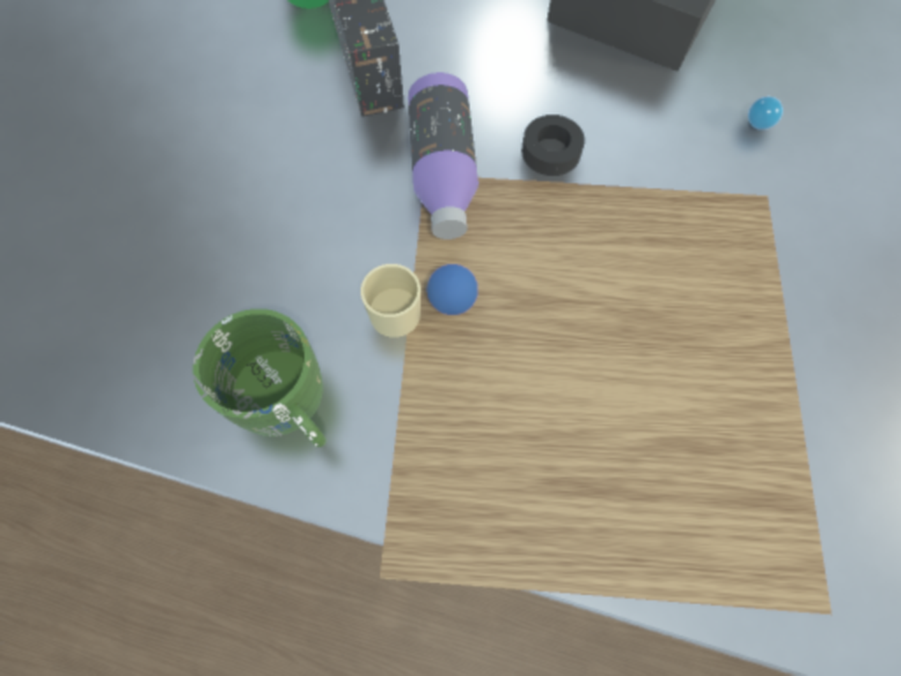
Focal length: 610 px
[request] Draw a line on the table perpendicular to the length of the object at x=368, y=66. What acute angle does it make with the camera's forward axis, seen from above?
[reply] 74°
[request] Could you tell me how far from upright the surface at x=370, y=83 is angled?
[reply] 0°
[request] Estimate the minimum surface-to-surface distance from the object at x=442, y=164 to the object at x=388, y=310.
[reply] 1.9 inches
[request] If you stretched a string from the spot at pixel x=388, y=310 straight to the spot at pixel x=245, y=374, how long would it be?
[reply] 5.0 inches
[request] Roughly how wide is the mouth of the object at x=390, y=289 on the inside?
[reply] 1.7 inches
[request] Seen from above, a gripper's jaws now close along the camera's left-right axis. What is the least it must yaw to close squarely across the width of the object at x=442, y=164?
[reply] 5°
